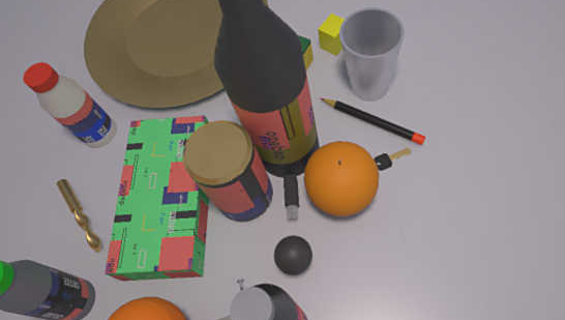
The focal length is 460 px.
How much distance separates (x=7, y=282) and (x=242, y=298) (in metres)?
0.210

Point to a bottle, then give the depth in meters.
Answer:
(32, 289), 0.428 meters

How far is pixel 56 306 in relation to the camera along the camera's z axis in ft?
1.513

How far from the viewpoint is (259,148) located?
0.487 metres

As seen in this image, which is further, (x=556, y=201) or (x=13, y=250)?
(x=13, y=250)

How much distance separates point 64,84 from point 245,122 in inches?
8.52

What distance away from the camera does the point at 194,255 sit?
0.485 metres

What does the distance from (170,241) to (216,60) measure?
20.6 centimetres

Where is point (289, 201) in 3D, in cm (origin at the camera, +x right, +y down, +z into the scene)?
(0.8, 4.5, 51.5)

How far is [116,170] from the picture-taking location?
58.2 centimetres

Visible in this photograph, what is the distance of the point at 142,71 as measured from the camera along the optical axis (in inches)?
25.01

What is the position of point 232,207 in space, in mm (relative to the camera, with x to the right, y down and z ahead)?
(-51, 48, 480)

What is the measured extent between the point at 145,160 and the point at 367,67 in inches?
10.58

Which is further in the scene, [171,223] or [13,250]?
[13,250]

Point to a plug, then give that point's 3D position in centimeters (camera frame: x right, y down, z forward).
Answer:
(291, 196), at (1.0, 4.0, 51.7)

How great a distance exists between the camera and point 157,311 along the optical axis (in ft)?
1.438

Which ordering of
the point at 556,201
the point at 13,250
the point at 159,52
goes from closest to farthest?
the point at 556,201 < the point at 13,250 < the point at 159,52

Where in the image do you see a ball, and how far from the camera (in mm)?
[293,255], 465 mm

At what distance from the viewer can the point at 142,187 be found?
0.521 m

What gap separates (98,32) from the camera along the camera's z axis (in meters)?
0.665
